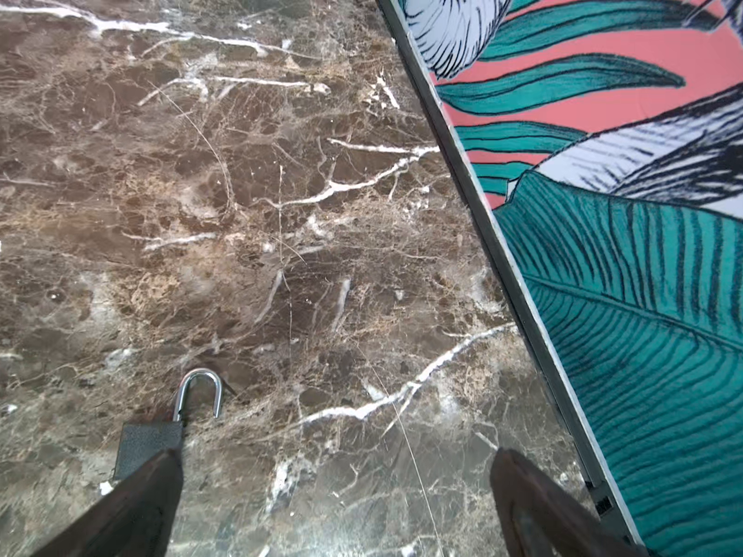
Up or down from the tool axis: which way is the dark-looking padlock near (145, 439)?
down
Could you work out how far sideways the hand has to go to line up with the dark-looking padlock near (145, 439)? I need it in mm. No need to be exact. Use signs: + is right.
-106
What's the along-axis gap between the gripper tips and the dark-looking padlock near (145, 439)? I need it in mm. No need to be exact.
62
